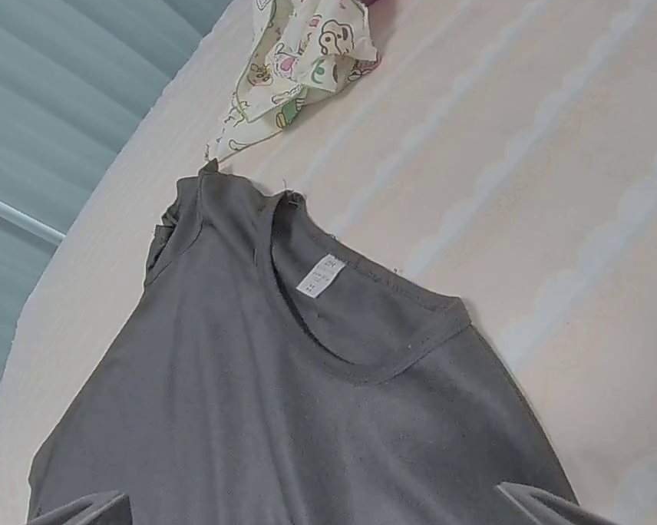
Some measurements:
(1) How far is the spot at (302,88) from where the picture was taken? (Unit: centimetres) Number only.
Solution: 36.5
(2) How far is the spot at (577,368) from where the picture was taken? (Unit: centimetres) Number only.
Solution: 14.2
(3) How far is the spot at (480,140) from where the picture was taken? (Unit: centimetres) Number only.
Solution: 23.4
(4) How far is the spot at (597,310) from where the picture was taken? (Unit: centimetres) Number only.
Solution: 14.7
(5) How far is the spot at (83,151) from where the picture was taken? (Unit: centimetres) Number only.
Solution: 144.8
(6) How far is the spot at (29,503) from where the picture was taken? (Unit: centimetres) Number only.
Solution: 42.2
